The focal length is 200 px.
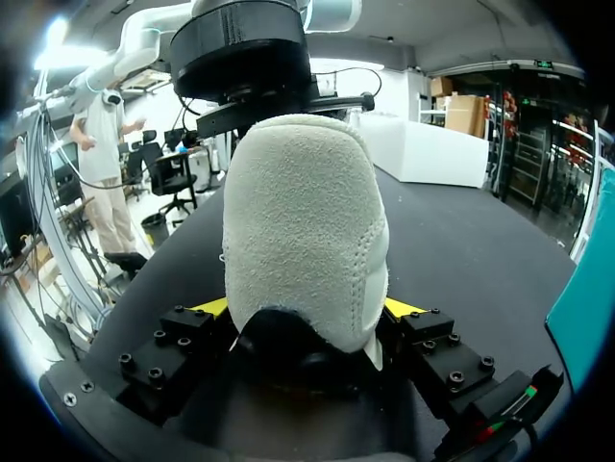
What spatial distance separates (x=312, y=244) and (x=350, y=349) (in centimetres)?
4.4

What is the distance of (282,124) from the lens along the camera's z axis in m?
0.06

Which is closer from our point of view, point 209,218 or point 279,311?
point 279,311

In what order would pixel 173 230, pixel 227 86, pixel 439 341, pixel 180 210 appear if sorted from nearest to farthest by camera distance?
1. pixel 439 341
2. pixel 227 86
3. pixel 173 230
4. pixel 180 210

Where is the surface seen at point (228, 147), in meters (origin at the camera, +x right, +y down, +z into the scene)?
(-0.887, -0.873, 1.997)

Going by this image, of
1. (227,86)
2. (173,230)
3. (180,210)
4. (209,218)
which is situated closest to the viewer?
(227,86)

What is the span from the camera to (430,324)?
0.212ft

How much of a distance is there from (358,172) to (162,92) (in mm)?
5888

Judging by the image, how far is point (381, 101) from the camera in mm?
3883

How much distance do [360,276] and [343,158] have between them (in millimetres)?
40

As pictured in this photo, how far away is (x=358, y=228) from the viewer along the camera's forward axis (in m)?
0.07

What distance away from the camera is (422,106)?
380.5 centimetres

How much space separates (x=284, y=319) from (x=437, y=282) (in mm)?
154

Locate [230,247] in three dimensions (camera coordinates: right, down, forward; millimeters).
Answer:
(-29, 7, 70)

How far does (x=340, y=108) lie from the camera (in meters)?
0.13

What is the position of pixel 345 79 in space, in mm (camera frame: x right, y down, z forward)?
(824, -3338, 3672)

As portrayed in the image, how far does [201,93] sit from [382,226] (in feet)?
0.37

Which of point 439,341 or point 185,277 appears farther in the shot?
point 185,277

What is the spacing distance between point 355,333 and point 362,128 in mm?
726

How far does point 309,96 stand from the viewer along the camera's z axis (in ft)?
0.40

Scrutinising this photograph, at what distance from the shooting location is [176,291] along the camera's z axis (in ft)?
0.48

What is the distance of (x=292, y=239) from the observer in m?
0.06

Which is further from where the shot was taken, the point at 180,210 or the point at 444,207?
the point at 180,210
